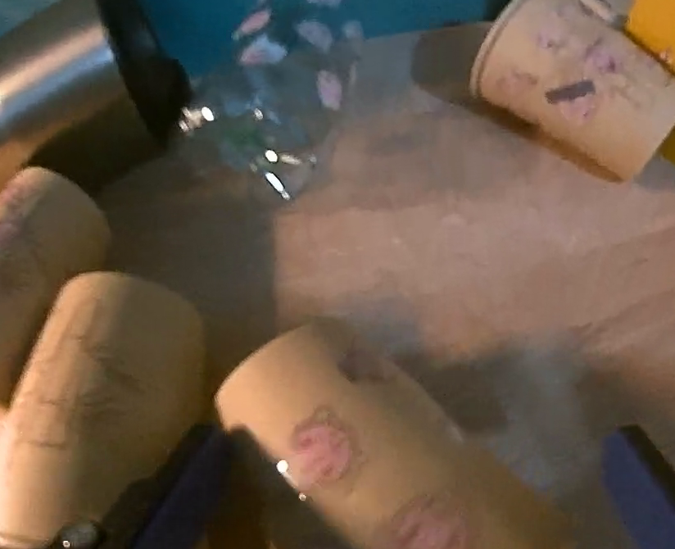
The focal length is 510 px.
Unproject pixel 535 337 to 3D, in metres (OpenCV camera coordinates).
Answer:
(0.071, 0.022, 0.171)

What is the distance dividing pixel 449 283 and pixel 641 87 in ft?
0.375

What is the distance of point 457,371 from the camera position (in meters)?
0.167

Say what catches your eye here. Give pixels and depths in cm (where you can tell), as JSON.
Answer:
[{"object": "clear printed bottle", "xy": [284, 95]}, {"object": "brown paper cup", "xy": [391, 497], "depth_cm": 9.3}, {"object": "wooden table", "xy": [498, 274], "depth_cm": 18.5}, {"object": "steel thermos", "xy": [6, 113], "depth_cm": 16.2}]

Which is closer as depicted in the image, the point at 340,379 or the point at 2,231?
the point at 340,379

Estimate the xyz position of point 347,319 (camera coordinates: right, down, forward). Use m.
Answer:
(0.004, 0.016, 0.179)

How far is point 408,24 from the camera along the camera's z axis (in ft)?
0.876

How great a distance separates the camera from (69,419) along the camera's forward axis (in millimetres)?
104

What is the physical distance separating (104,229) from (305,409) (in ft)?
0.379

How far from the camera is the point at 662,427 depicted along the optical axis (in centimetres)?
14.8

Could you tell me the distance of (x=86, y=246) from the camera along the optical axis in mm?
167

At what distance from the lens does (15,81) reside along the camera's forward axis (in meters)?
0.161

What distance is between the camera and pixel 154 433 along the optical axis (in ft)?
0.379

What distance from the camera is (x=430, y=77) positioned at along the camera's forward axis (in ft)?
0.811

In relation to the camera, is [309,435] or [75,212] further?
[75,212]

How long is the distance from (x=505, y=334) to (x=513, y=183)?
0.240ft

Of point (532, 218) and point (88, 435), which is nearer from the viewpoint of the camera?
point (88, 435)

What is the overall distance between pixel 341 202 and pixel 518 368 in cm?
9.6
